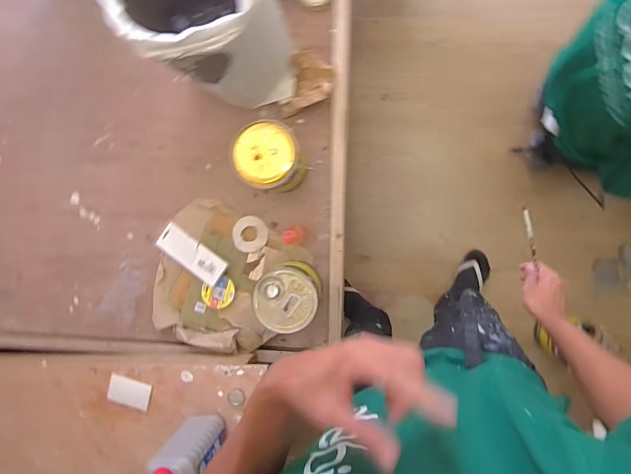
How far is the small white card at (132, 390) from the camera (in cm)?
97.9
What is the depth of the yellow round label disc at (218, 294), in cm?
112.4
